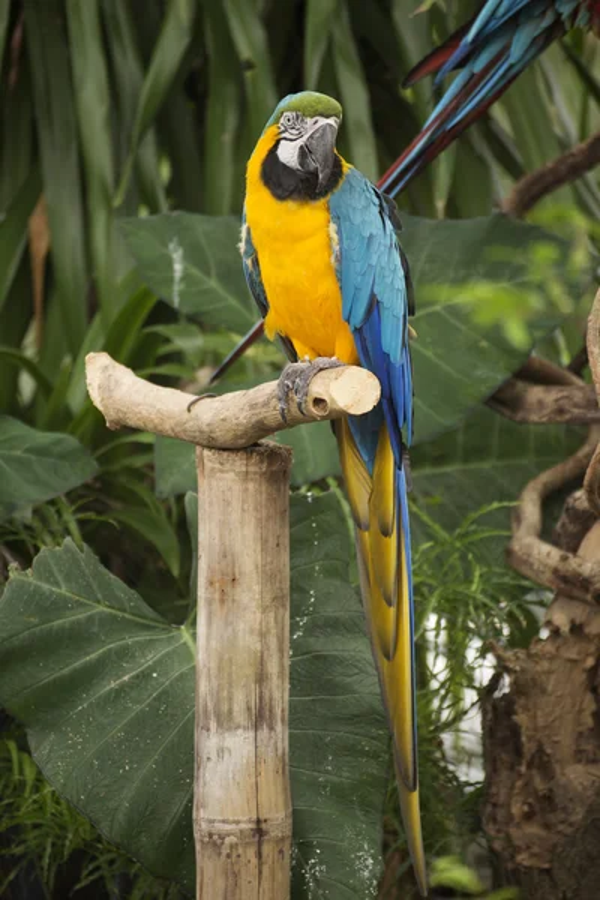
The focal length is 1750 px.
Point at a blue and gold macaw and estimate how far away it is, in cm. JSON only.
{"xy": [366, 326], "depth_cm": 182.4}
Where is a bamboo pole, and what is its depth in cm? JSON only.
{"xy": [243, 674], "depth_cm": 178.4}
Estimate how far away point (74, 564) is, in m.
2.011
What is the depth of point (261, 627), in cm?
179.2
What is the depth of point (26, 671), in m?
1.998
